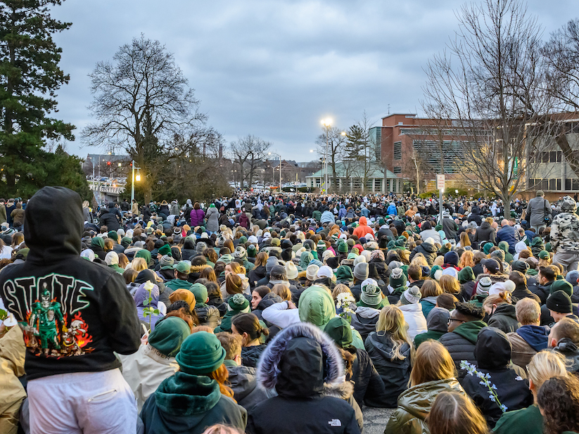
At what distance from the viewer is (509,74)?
15.4 metres

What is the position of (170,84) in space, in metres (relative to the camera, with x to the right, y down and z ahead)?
(-8.29, -9.28, 39.71)

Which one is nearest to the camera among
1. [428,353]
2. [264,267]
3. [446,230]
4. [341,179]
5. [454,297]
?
[428,353]

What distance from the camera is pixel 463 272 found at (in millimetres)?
8088

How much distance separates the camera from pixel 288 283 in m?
7.61

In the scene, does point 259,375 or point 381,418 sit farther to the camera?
point 381,418

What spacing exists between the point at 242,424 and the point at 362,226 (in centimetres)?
1211

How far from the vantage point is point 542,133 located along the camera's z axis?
54.6ft

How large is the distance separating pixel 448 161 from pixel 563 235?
45645 mm

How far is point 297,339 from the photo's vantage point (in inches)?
116

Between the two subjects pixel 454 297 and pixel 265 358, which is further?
pixel 454 297

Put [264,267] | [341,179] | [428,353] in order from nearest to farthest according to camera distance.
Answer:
[428,353], [264,267], [341,179]

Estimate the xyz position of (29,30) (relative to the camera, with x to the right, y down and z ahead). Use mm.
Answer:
(-15202, -10935, 33860)

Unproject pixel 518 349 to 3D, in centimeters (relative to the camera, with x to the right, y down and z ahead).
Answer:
(200, 116, 472)

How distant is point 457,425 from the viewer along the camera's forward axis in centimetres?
262

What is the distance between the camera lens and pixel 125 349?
8.86 feet

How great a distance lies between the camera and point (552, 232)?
9.82m

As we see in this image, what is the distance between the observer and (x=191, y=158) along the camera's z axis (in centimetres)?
4017

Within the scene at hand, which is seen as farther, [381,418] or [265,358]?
[381,418]

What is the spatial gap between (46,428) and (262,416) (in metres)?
1.02

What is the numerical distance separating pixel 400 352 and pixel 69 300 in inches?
130

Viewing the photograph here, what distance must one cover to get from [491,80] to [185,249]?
10.2 m

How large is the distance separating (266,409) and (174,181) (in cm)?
3729
